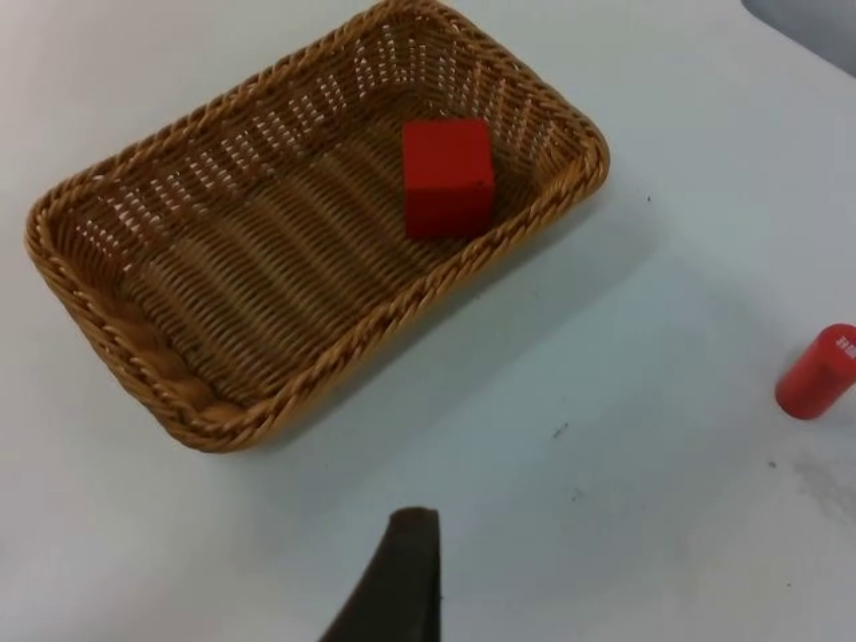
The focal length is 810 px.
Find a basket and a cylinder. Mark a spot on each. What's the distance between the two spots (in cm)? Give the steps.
Basket: pixel (376, 328), depth ≈ 41.7 cm
Cylinder: pixel (816, 373), depth ≈ 41.7 cm
Difference across the image ≈ 22.4 cm
Depth difference = 41.7 − 41.7 = 0.0 cm
Straight-line distance = √(difference across the image² + depth difference²) = √(22.4² + 0.0²) = 22.4 cm
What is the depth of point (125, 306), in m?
0.46
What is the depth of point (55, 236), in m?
0.44
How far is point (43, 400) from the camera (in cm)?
46.0
